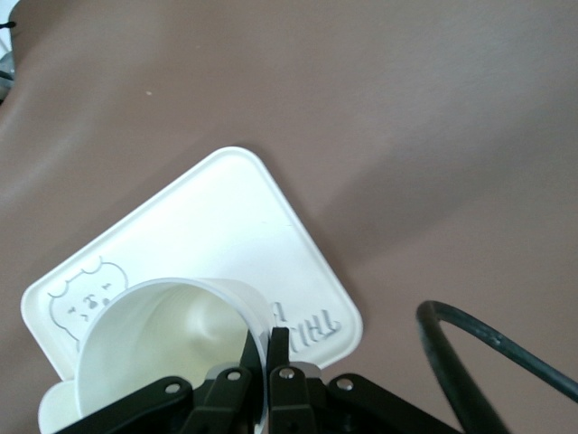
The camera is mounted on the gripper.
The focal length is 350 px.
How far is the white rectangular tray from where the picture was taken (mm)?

332

